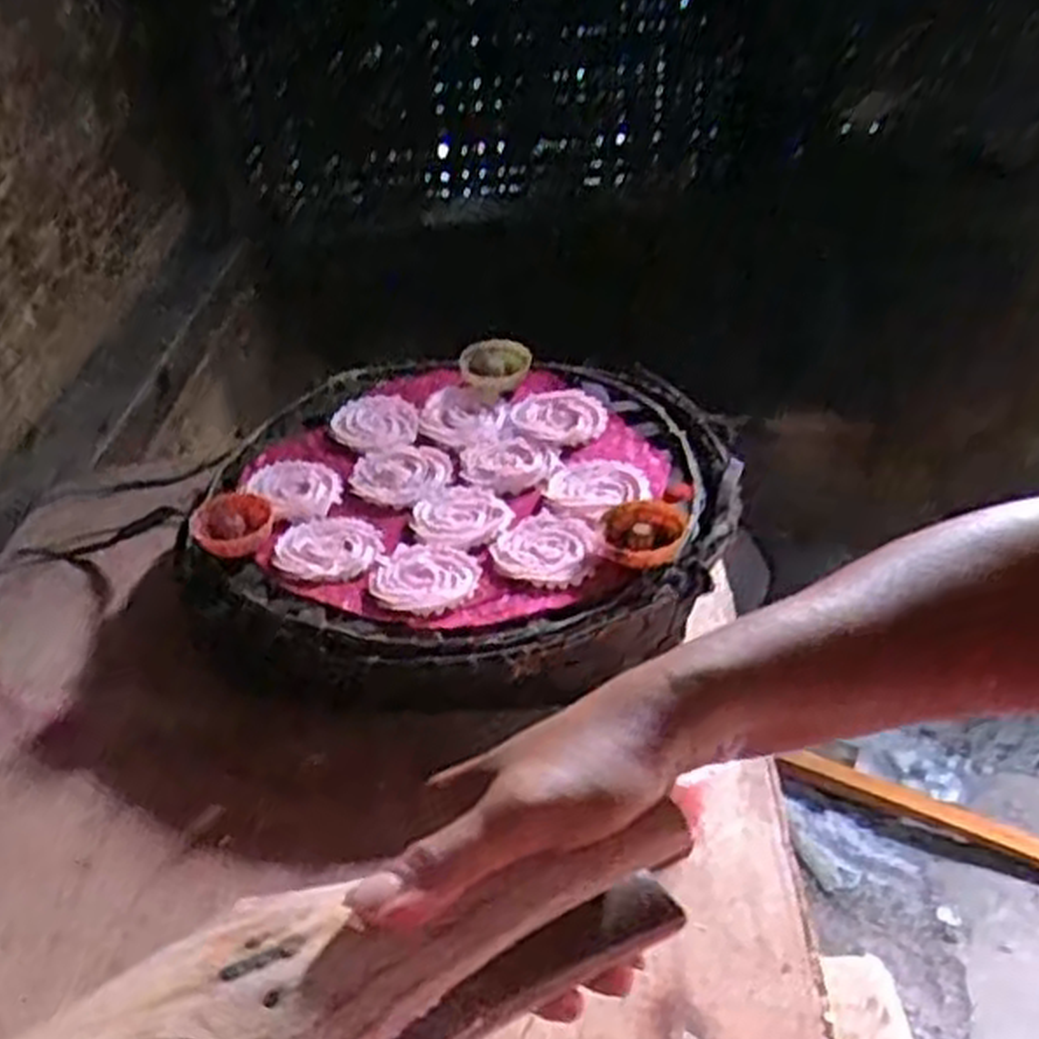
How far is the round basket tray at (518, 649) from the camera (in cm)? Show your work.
Endpoints: (176, 538), (730, 538)
True size ≈ 43.0 cm
Size in pixels = 730 - 176 = 554 px
Focal length ≈ 1010 px
Distance from the camera = focal length × true size / size in pixels = 1010 × 43.0 / 554 = 78.4 cm
